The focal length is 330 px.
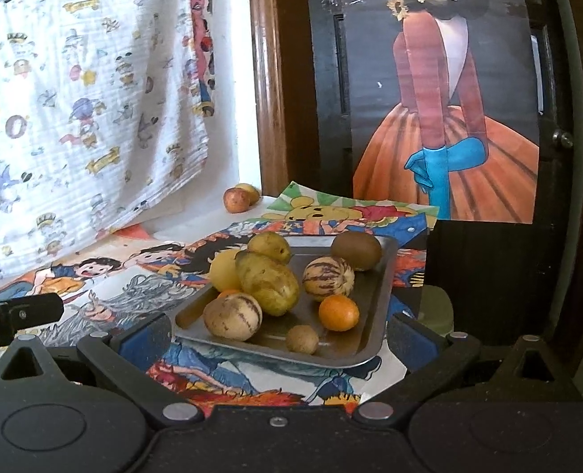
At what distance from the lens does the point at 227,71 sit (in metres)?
0.786

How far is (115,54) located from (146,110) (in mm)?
137

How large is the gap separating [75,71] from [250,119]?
0.490 meters

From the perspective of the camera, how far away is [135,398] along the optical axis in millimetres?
56

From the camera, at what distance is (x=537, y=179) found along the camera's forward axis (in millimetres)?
813

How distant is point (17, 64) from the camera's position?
0.312 metres

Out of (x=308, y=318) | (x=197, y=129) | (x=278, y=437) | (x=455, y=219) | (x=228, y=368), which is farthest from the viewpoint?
(x=455, y=219)

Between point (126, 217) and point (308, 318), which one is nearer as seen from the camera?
point (308, 318)

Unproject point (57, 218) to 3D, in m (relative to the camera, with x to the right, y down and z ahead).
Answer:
(-0.356, -0.028, 0.420)

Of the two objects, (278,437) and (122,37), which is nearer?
(278,437)

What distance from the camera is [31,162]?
367 millimetres

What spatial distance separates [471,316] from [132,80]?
117.5 centimetres

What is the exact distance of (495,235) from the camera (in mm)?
908

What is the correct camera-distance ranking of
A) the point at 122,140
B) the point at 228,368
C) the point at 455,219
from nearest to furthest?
the point at 228,368
the point at 122,140
the point at 455,219

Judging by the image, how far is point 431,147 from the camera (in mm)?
897

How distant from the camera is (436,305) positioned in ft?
2.657

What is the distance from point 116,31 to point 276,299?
0.532m

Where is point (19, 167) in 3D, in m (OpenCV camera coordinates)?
(-0.386, -0.098, 0.352)

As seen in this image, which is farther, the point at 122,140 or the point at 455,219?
the point at 455,219

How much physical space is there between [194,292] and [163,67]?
48.0 centimetres

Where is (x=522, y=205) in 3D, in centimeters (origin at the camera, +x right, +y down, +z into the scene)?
(71.5, -9.5, 85.2)

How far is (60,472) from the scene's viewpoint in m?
0.032

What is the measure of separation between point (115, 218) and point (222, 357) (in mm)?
391
